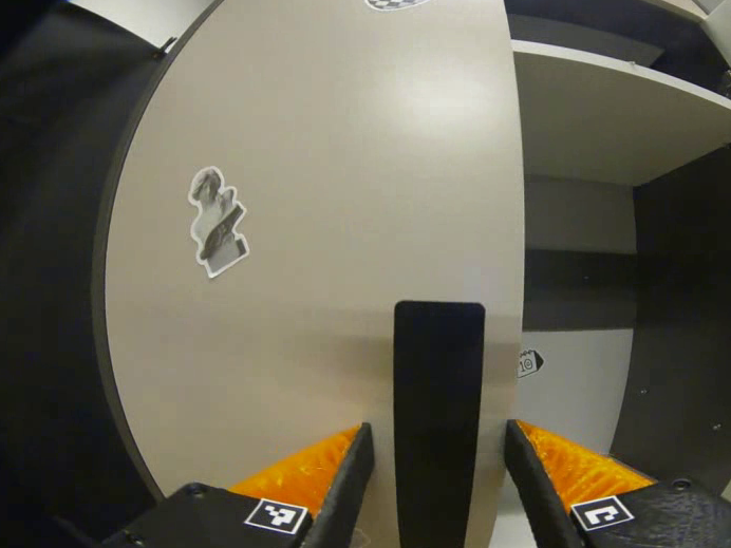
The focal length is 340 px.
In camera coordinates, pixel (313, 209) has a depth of 13.8 cm.
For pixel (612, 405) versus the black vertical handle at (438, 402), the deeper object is pixel (612, 405).
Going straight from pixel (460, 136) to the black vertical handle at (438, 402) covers 11.7 cm.
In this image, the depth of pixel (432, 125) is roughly 12.8 cm.
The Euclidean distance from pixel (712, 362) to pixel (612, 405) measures 19.5 cm.
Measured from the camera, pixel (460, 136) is 12.5 cm away.
